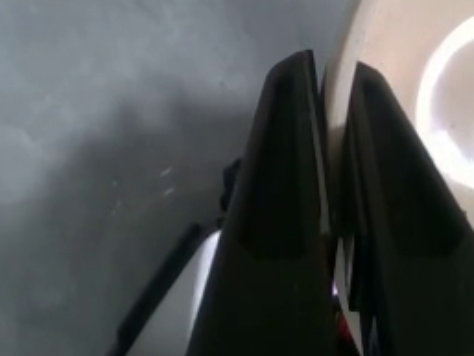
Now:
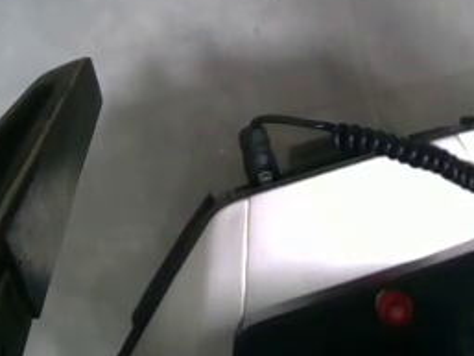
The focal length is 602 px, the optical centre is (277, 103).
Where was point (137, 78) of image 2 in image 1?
[111, 119]
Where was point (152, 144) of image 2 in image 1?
[120, 181]
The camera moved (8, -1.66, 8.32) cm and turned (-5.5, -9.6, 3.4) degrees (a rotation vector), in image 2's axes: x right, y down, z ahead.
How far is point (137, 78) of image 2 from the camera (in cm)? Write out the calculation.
Same point in image 1: (111, 119)
Lens distortion: small
With the camera's turn undone = (111, 119) rotated by (5.5, 9.6, -3.4) degrees = (215, 68)
Parallax in x = 215 − 137 = 78 px
Pixels from centre = 215 − 277 = -62 px
Depth = (focal length × move right − pixels from centre × move ahead) / parallax = (602 × 8 − (-62) × 8.32) / 78 = (4816 − (-515.84)) / 78 = 5331.84 / 78 = 68.4 cm
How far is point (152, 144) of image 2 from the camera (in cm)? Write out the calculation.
Same point in image 1: (120, 181)
Lens distortion: small
With the camera's turn undone = (120, 181) rotated by (5.5, 9.6, -3.4) degrees = (228, 127)
Parallax in x = 228 − 152 = 76 px
Pixels from centre = 228 − 277 = -49 px
Depth = (focal length × move right − pixels from centre × move ahead) / parallax = (602 × 8 − (-49) × 8.32) / 76 = (4816 − (-407.68)) / 76 = 5223.68 / 76 = 68.7 cm
